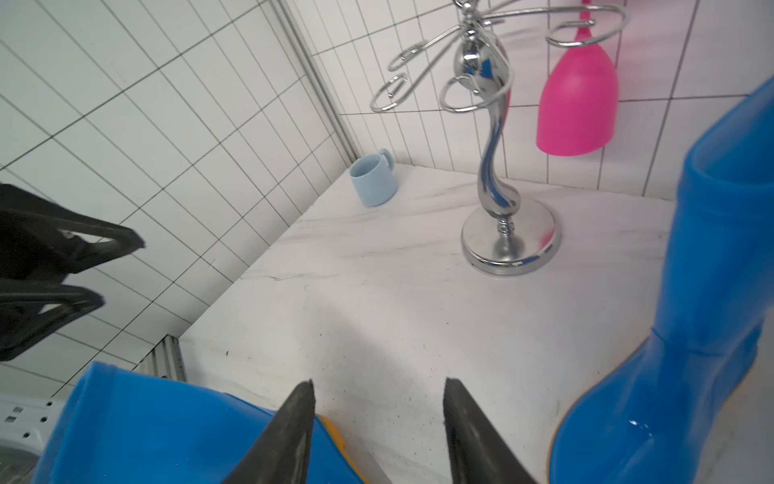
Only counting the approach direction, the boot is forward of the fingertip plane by 69 millimeters.
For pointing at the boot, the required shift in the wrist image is down.
